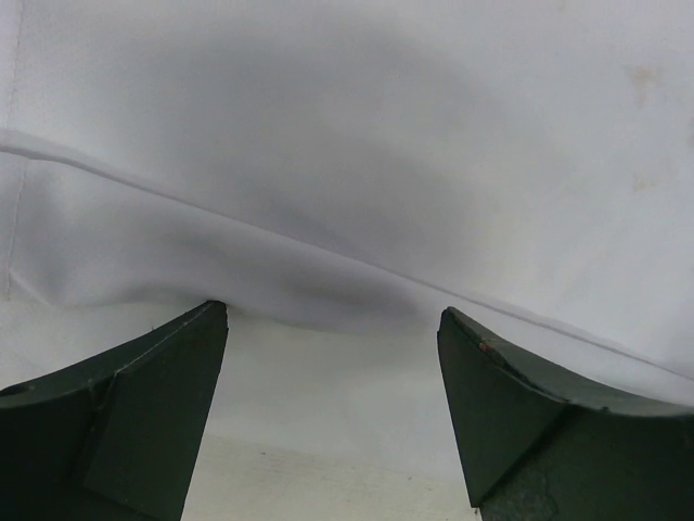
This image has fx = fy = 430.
At what distance from the camera does the cloth @ (358, 140) appear? (in centimetres) Round it. Tell me briefly.
Answer: 14 centimetres.
How far away from the viewer does the spot at (587, 84) sit? (in centimetres) Round it. Answer in a sentence.
Answer: The depth is 15 centimetres.
In three-dimensional space, how far apart are the cloth @ (358, 140) and the spot at (548, 449)? (in centimetres) Round it. Answer in a sentence.
Answer: They're about 11 centimetres apart.
What is the distance between the camera and the spot at (441, 227)? (in centimetres) Round it. Tell me briefly.
Answer: Looks like 16 centimetres.
distance camera the spot at (548, 449)
(in centimetres) Round it. Answer in a sentence.
Answer: Its depth is about 7 centimetres.
How far apart, point to point, are the spot at (549, 465) and the spot at (441, 227)? (in centimetres) Round it. Answer in a sentence.
Answer: It's about 11 centimetres.
